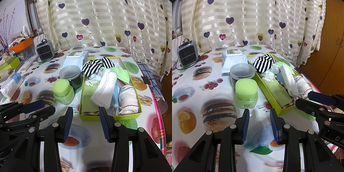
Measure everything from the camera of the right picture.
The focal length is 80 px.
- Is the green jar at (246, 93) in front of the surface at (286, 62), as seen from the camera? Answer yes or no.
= Yes
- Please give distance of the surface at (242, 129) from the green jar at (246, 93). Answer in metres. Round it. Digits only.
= 0.09
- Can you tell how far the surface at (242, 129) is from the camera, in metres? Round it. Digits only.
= 0.07
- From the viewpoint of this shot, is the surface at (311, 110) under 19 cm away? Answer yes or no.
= Yes
